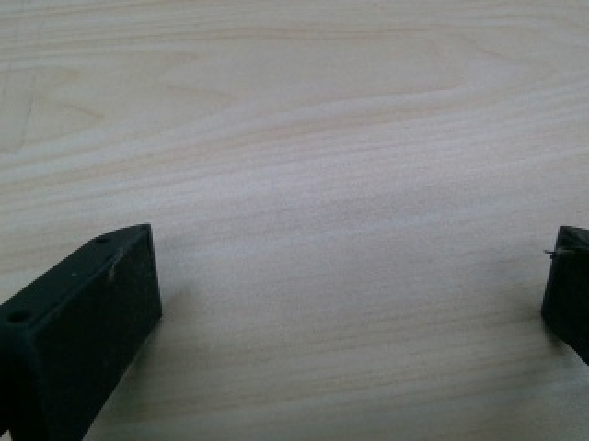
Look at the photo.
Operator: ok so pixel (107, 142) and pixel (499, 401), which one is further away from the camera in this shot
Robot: pixel (107, 142)
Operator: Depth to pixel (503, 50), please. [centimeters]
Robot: 13.6
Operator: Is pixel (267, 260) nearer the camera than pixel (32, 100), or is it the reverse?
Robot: pixel (267, 260)
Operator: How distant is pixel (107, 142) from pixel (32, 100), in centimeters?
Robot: 3.4
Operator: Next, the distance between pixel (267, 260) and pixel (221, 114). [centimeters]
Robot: 5.2
